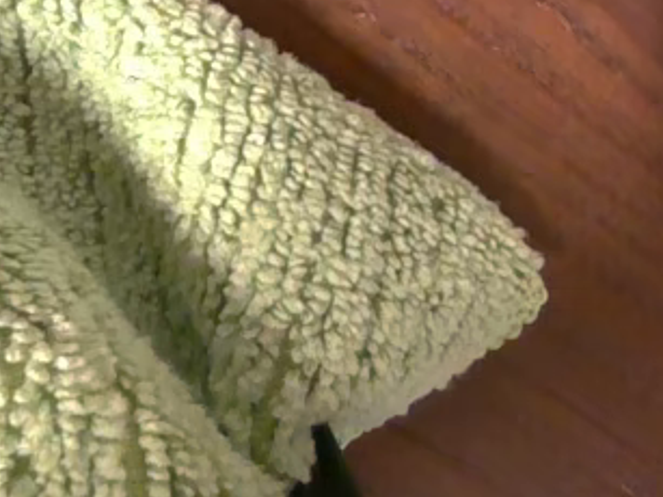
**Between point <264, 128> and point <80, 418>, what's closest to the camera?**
point <80, 418>

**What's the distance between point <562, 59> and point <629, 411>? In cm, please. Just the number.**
5.1

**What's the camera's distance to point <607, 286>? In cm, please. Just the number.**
10.1

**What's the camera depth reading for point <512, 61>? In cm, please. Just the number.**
9.3

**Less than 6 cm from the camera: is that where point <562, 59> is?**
no

